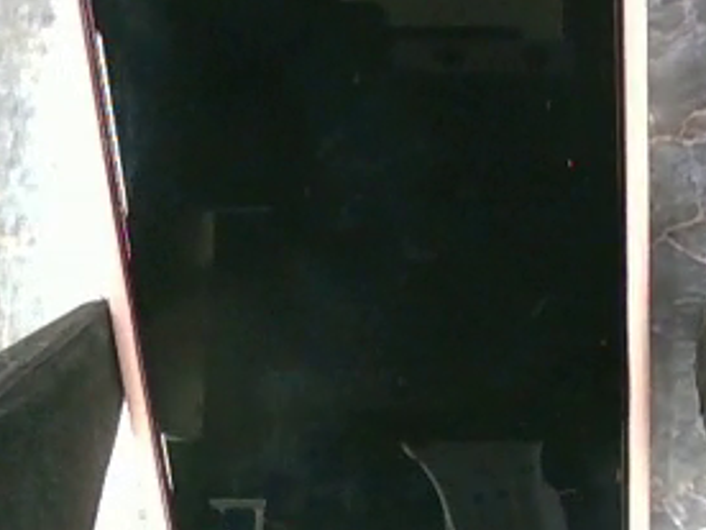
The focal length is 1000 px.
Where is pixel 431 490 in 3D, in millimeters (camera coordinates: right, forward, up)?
(12, 157, -34)

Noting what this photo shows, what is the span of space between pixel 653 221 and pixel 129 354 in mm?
81

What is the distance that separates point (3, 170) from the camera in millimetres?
152

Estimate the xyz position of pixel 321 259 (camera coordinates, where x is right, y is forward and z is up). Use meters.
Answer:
(-0.004, 0.145, 0.001)

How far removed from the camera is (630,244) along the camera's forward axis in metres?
0.14

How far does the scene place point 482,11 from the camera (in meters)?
0.13

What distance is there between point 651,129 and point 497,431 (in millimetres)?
50

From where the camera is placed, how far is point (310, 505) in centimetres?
15.9

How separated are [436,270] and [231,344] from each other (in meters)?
0.03

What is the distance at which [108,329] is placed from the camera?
14.8 centimetres

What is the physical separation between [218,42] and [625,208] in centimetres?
6.1

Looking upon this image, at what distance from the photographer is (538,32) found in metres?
0.13

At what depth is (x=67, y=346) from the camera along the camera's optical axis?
0.428 feet

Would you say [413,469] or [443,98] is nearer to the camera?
[443,98]

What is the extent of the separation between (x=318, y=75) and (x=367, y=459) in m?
0.06

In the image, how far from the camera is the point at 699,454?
0.16 metres

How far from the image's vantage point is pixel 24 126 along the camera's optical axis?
149 millimetres

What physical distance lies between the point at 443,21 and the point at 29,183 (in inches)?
2.62

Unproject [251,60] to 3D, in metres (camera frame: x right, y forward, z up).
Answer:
(-0.014, 0.137, 0.028)
